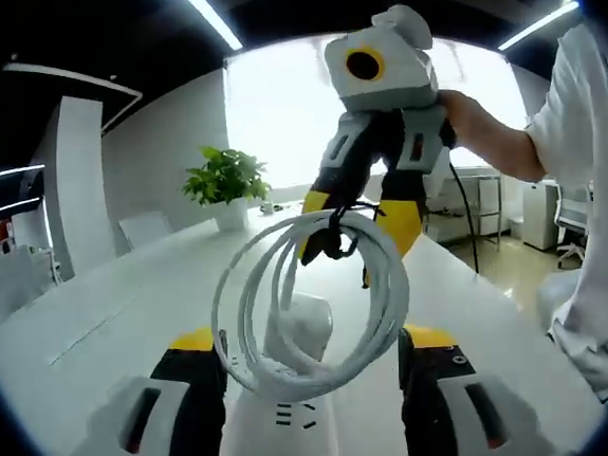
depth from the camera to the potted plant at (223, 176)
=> 0.803 meters
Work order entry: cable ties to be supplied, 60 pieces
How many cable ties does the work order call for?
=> 60 pieces
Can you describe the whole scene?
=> A coiled white cable attached to a power strip is held up over a white table by a hand-held gripper with black and yellow fingers, while the fingers of the camera's own gripper show at the lower edge. A person in a white top is on the right, and a leafy green plant in a white pot stands further back on the table. Behind them are a bright window, pale walls and a dark ceiling with strip lights.
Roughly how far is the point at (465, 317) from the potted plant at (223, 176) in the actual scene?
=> 0.841 meters
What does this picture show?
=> It shows a gripper's view of a coiled white cable and power strip being handled at a white table in an office-like room.
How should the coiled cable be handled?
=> Hold the loops together and avoid kinking or yanking them.
